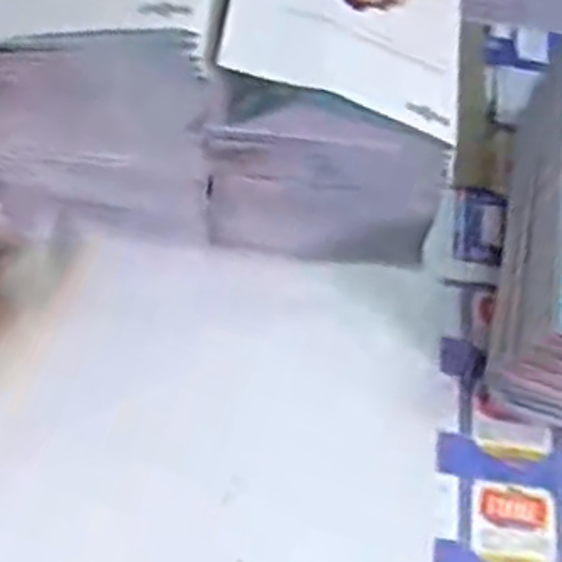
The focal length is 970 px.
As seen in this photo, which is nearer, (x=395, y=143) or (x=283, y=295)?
(x=395, y=143)

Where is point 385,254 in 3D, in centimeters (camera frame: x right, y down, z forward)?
(5.1, -1.3, 48.0)

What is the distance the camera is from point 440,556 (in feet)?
1.358

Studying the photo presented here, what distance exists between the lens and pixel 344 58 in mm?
397

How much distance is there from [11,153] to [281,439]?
17.7 centimetres

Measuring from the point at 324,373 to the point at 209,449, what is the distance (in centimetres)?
6.4

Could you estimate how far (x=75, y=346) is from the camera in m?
0.413

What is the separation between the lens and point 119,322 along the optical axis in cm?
42.5

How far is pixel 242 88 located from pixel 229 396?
135mm

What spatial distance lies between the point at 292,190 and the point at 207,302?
0.064 metres

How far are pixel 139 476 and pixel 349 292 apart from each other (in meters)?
0.137

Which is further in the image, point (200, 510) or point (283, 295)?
point (283, 295)

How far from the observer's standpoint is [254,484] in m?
0.421

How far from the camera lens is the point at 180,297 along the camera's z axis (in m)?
0.443

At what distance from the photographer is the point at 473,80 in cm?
55.8

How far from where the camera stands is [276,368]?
44.1 centimetres

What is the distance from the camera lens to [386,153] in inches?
16.29

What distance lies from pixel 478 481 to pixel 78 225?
8.23 inches

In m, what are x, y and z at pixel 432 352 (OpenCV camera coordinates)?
(0.071, 0.034, 0.465)

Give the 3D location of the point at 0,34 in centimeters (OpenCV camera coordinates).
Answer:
(-11.2, -9.9, 38.0)
